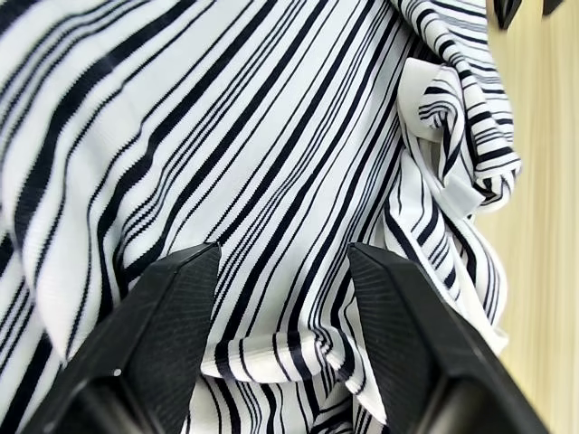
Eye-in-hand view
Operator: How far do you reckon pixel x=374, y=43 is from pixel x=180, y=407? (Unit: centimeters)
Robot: 19.7 centimeters
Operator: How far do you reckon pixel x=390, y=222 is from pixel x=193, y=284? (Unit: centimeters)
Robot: 9.0 centimeters
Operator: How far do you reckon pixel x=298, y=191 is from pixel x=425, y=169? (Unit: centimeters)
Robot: 6.6 centimeters
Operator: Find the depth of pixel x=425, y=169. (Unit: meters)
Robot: 0.139 meters
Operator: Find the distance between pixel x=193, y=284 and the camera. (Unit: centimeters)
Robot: 7.6 centimeters
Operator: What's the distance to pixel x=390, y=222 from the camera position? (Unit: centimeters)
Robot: 12.6 centimeters
